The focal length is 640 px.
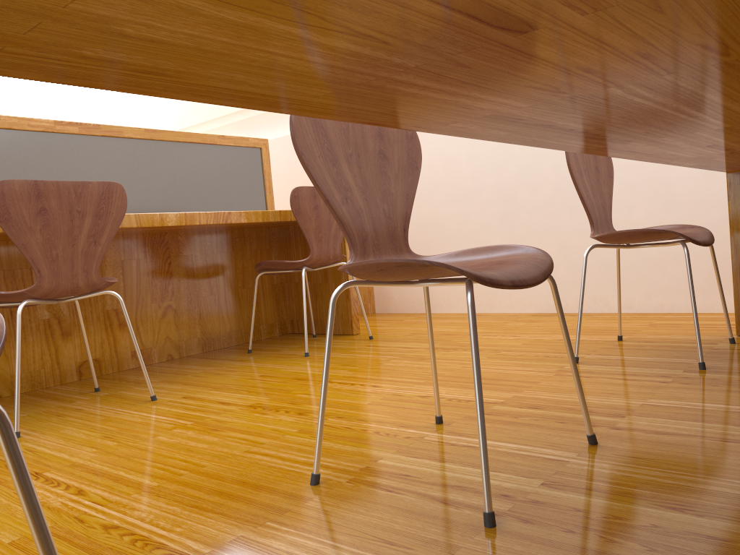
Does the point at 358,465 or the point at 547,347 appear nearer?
the point at 358,465

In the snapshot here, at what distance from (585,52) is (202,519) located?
914mm

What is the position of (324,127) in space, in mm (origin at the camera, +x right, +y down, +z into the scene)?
(-87, -283, 1208)

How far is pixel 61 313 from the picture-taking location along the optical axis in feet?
8.07

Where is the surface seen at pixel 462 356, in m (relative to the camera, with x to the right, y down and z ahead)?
(0.33, 0.28, 2.28)

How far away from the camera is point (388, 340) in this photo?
9.20ft

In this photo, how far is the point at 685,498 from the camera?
97 cm

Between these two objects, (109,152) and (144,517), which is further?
(109,152)

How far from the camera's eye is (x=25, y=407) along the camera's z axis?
208cm

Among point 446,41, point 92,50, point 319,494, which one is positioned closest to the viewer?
point 92,50

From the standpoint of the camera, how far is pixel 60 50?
1.27 feet

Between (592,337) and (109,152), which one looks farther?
(109,152)

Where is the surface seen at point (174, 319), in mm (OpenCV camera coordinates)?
(-865, 184, 2836)

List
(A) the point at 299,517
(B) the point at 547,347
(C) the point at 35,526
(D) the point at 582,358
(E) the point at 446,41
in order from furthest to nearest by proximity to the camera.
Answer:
(B) the point at 547,347 → (D) the point at 582,358 → (A) the point at 299,517 → (C) the point at 35,526 → (E) the point at 446,41

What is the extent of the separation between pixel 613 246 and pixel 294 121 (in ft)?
4.21

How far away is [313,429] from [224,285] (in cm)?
166

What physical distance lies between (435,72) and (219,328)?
265 cm

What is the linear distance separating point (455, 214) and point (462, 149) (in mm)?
349

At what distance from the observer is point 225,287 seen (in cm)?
305

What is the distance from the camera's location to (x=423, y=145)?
362cm

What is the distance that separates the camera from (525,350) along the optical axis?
7.52 ft

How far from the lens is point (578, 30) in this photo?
0.44m

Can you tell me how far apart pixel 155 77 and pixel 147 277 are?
2421mm
